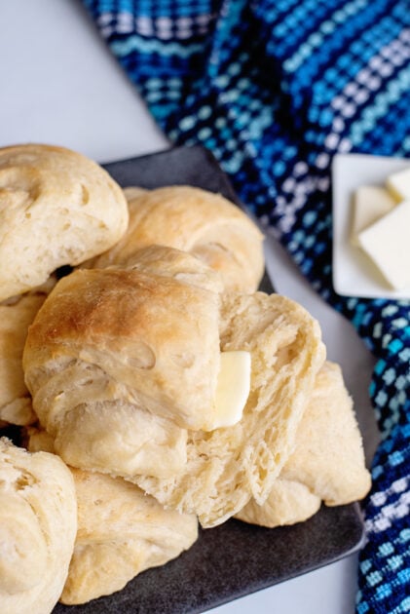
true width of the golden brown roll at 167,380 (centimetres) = 7.2
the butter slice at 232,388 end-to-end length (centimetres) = 2.6
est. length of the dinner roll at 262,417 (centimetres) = 8.4
